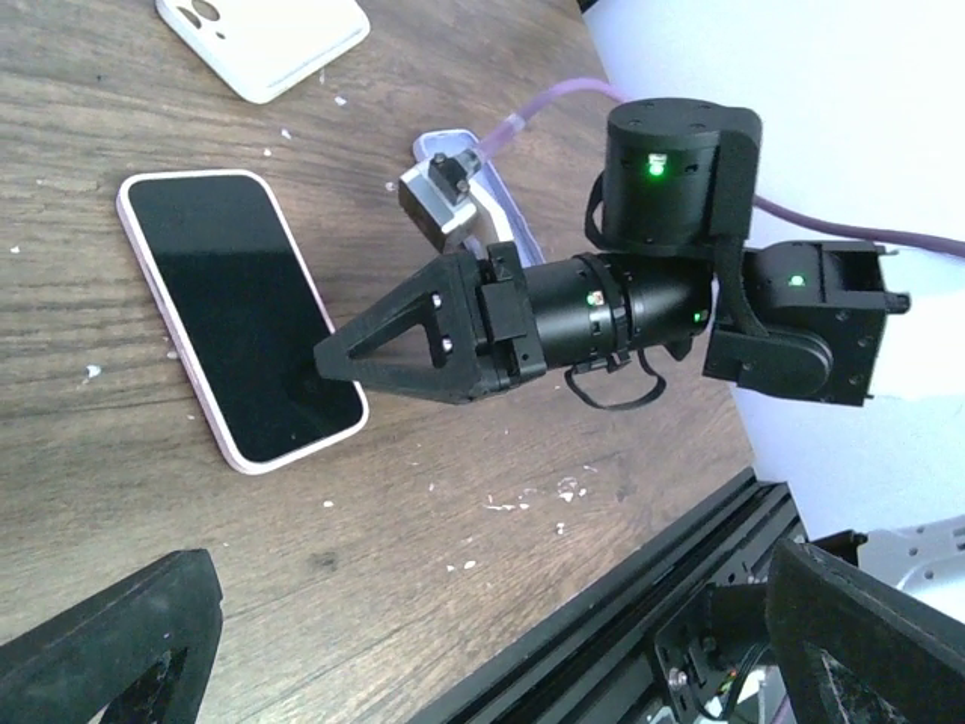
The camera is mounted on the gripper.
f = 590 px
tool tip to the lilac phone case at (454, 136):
444mm.
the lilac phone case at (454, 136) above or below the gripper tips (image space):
Above.
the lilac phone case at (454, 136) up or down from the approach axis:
Up.
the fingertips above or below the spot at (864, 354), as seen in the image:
Below.
